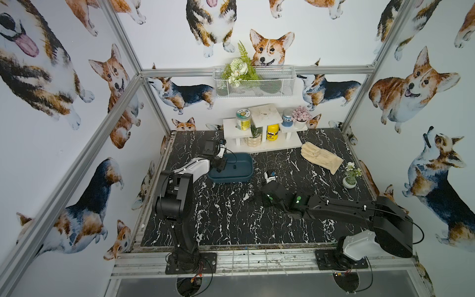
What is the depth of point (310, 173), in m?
1.027
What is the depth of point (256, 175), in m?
1.021
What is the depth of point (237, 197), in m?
0.941
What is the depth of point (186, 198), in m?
0.514
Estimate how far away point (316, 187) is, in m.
0.971
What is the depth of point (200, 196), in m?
0.946
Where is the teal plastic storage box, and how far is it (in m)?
(239, 167), 1.054 m
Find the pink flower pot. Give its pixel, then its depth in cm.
(300, 116), 94.6 cm
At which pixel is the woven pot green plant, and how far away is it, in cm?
(255, 140), 108.1 cm
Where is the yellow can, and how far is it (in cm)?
(273, 130), 109.5 cm
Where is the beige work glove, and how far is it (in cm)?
(326, 160), 108.4 cm
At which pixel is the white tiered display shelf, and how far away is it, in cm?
(267, 131), 109.9 cm
